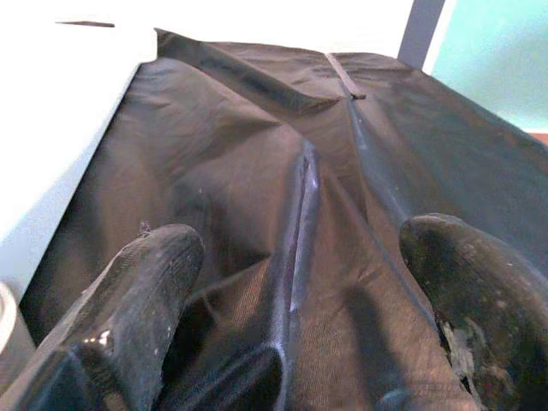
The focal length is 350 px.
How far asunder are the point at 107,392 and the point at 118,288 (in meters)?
0.017

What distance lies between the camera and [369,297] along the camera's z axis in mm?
130

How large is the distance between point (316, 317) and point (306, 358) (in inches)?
0.65

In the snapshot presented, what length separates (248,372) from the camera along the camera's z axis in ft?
0.310

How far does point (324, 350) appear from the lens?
4.41 inches

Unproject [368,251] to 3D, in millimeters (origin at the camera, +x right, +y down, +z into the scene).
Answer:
(40, 21, 145)

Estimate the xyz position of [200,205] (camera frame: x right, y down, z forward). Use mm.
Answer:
(-32, 2, 151)

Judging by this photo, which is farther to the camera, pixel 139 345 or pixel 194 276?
pixel 194 276

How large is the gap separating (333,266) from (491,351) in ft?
0.249

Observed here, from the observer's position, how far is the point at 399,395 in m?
0.103

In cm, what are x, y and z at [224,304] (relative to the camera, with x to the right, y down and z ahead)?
(-1.6, 3.3, 11.0)

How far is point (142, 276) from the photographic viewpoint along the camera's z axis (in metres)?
0.067

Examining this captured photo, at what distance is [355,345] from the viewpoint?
11.5cm

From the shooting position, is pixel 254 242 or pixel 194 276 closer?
pixel 194 276

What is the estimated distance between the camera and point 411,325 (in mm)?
122

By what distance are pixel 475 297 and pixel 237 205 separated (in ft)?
0.318

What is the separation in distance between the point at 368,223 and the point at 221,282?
0.253 feet

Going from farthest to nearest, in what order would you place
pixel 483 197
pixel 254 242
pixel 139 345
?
pixel 483 197 → pixel 254 242 → pixel 139 345

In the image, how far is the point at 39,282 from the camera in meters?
0.125

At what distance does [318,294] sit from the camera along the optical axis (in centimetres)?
12.9

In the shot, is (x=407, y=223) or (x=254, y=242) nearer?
(x=407, y=223)

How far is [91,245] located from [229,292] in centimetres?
6.6

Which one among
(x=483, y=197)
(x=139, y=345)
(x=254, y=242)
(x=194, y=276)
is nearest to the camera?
(x=139, y=345)
